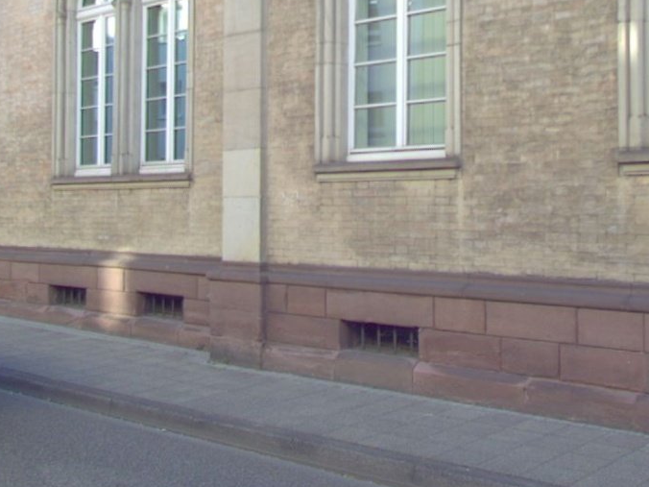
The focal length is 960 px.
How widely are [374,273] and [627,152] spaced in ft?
7.84

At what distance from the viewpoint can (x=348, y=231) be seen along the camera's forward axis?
8.20 meters

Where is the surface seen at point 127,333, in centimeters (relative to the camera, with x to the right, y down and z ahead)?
(-218, 96, 1066)

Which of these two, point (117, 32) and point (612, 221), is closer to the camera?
point (612, 221)

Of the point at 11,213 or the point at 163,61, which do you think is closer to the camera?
the point at 163,61

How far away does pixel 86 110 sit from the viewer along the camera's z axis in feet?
39.0

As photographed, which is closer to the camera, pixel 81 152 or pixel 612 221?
pixel 612 221

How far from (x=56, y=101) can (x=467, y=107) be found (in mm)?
6477

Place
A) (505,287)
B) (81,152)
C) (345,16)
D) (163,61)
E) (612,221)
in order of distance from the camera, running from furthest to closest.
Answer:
(81,152) > (163,61) > (345,16) > (505,287) > (612,221)

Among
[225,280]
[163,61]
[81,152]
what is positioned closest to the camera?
[225,280]

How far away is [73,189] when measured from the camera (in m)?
11.6

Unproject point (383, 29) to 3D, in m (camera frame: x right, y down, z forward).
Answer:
(0.54, -1.93, 8.76)

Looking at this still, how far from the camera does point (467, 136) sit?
24.0 ft

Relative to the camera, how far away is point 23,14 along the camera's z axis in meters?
12.4

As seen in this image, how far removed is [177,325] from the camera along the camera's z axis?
10.2 metres

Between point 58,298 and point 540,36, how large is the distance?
7393mm

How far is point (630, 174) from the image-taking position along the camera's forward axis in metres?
6.43

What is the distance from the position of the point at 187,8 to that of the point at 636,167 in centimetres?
545

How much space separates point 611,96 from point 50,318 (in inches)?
303

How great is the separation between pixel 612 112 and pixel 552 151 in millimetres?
514

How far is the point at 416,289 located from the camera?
7.53 meters

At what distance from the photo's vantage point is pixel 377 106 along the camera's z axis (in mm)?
8231

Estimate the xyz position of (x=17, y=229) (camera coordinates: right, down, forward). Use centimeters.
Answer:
(-404, -19, 1256)
